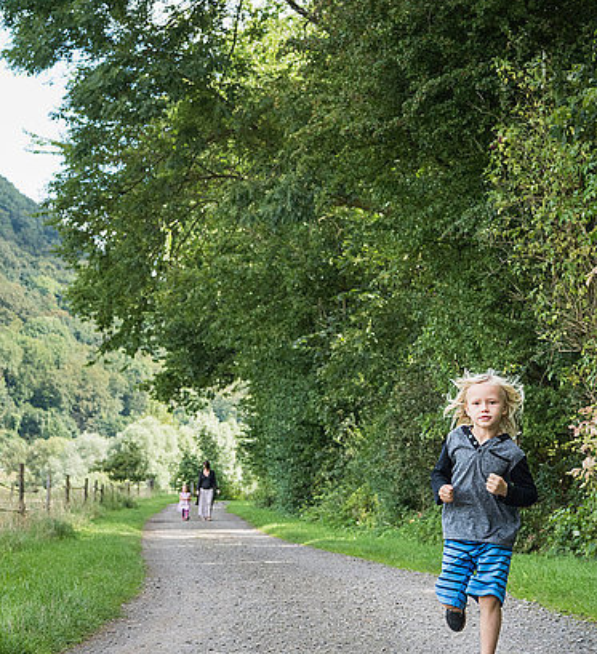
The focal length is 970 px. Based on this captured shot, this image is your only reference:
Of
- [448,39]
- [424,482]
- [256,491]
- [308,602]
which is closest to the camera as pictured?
[308,602]

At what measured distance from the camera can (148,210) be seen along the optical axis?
23.1m

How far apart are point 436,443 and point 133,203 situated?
29.1 ft

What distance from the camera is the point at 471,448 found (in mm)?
6221

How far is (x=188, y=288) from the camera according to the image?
27.3 metres

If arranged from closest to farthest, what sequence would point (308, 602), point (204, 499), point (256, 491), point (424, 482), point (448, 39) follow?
point (308, 602) → point (448, 39) → point (424, 482) → point (204, 499) → point (256, 491)

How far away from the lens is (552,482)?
53.0 feet

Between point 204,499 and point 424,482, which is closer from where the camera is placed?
point 424,482

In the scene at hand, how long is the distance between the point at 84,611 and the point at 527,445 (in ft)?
28.7

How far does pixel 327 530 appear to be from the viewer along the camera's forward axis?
2560 cm

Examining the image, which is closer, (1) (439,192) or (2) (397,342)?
(1) (439,192)

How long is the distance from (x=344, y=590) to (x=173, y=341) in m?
21.5

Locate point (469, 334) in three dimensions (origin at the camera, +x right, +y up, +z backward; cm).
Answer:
(280, -13, -1585)

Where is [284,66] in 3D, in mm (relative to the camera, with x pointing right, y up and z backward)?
(-380, 7025, -26483)

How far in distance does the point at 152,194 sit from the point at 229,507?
1290 inches

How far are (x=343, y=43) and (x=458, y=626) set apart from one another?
39.2ft

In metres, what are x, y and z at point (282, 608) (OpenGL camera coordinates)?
(-0.17, -2.96, -10.19)

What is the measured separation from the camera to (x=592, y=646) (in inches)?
281

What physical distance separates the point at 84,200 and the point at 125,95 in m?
4.64

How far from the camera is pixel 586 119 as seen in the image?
12.0m

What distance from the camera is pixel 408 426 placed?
20.4m

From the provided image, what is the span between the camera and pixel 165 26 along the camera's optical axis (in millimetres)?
19323

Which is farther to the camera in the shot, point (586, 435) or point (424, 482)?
point (424, 482)
